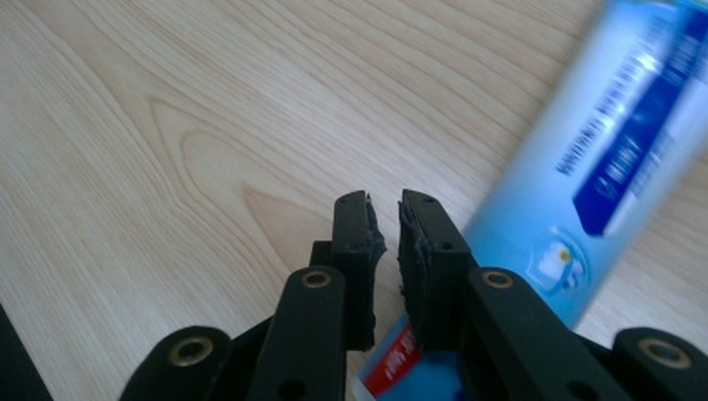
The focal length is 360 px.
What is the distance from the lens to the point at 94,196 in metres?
0.158

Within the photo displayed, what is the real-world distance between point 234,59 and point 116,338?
129 millimetres

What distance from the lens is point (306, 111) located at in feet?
0.511

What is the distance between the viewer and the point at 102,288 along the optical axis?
14.3 centimetres

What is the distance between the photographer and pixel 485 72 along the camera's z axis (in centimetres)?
14.8

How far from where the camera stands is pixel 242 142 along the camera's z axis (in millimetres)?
155

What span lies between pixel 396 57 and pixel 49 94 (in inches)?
6.90

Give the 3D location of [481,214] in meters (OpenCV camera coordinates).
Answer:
(0.044, 0.005, 0.125)

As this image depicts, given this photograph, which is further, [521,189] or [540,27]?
[540,27]

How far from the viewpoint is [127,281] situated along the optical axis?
14.3cm

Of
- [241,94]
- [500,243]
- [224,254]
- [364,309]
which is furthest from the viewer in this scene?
[241,94]

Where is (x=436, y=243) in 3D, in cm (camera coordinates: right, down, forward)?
(1.7, 0.9, 7.6)

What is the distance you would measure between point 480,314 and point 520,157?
82mm

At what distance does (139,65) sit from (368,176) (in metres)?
0.132

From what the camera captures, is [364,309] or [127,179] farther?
[127,179]

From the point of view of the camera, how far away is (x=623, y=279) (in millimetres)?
117

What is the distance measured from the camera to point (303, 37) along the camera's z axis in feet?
0.556

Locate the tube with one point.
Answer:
(601, 157)
